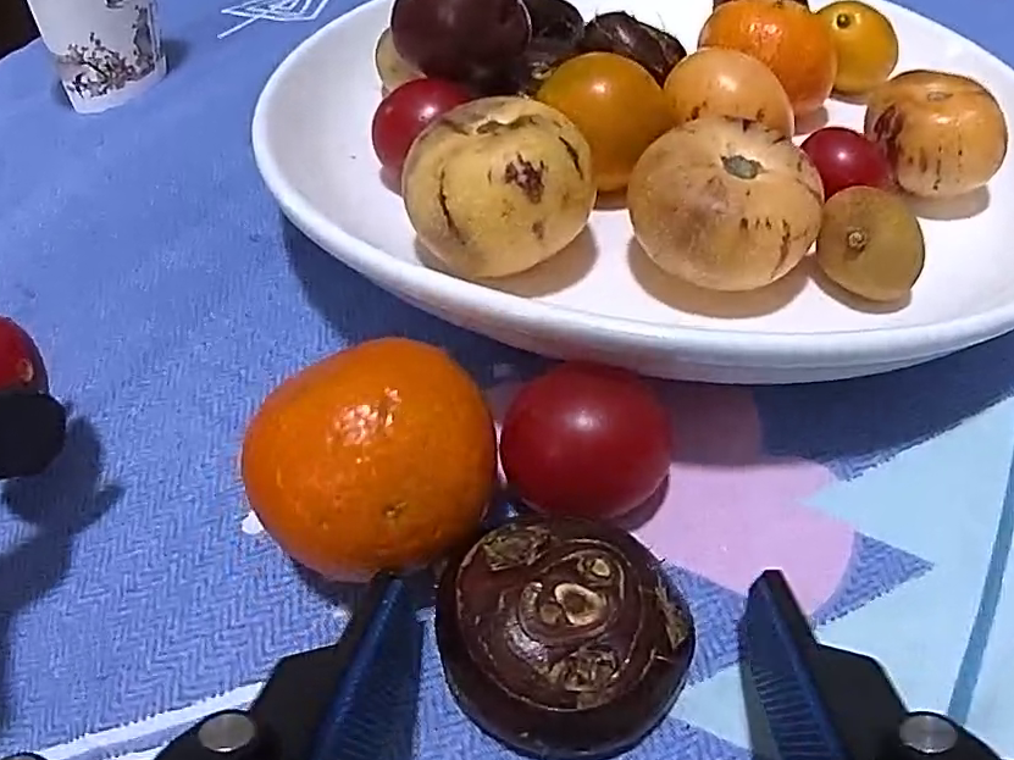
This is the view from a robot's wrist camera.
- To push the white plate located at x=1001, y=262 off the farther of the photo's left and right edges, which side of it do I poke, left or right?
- right
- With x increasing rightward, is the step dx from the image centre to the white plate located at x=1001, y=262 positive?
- yes
